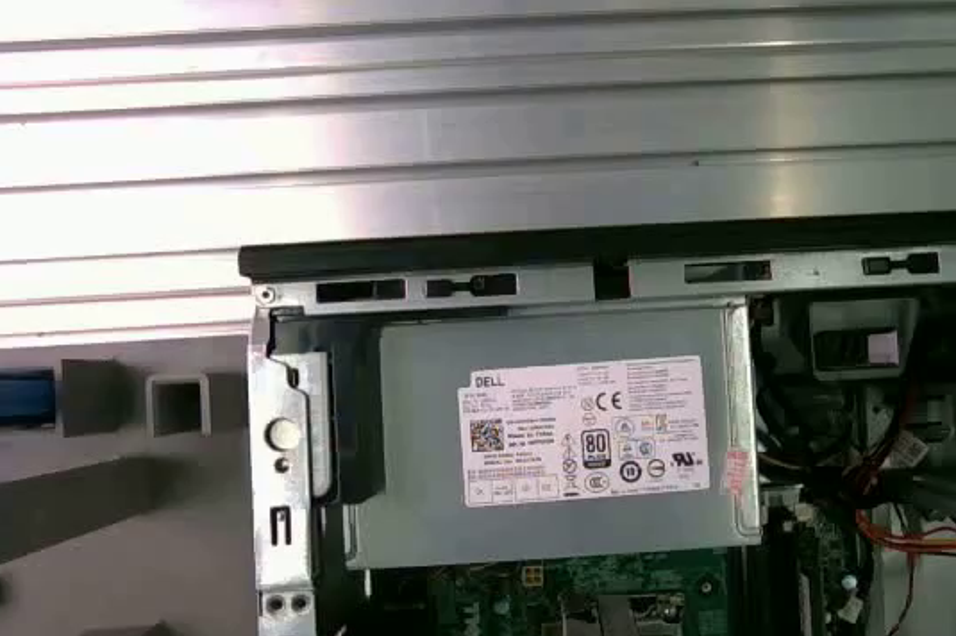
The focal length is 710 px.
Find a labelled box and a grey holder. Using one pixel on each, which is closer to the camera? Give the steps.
Labelled box: at (556, 435), depth: about 22.2 cm
Grey holder: at (92, 518), depth: about 32.4 cm
Compare the depths: 22.2 < 32.4
Closer: labelled box
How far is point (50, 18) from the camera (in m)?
0.381
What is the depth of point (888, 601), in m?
0.354
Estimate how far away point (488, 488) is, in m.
0.221
